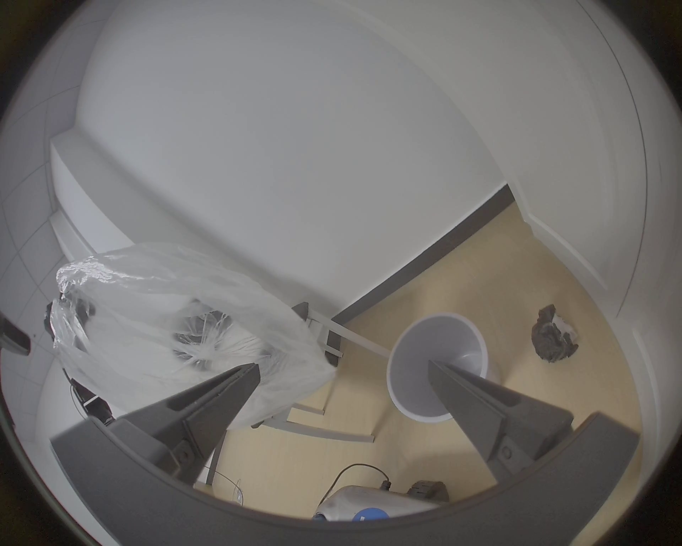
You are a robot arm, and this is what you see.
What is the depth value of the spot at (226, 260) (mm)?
873 mm
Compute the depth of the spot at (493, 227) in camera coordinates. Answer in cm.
59.6 cm
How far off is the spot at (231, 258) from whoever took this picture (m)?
0.901 m
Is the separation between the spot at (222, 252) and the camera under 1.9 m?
yes
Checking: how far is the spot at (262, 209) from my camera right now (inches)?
28.0 in
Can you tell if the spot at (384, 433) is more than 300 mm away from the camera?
yes
